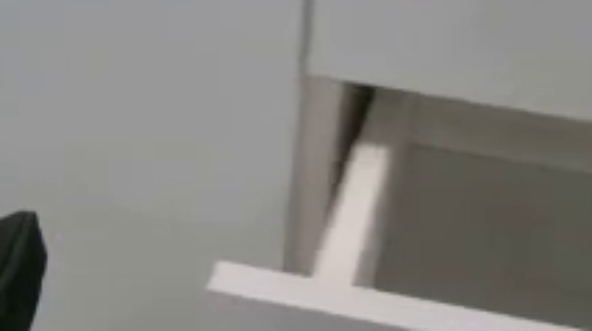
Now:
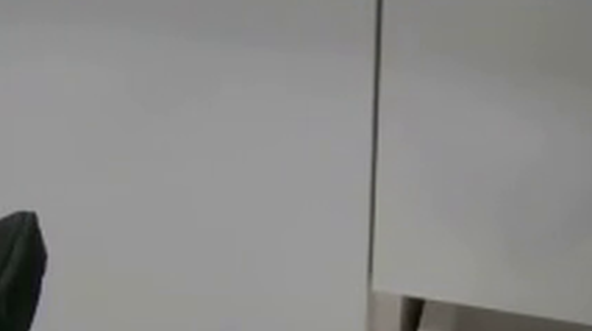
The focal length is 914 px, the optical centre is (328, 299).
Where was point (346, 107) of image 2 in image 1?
out of view
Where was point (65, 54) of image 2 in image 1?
out of view
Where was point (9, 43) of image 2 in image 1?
out of view
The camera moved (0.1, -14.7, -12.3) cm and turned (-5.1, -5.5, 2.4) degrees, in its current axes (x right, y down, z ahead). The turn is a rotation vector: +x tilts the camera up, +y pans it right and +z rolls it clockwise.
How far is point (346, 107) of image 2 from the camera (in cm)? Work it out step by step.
In image 1: out of view, so can't triangulate
Depth by eye: about 47.6 cm
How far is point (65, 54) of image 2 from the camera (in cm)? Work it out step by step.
In image 1: out of view, so can't triangulate
Depth by eye: about 49.6 cm
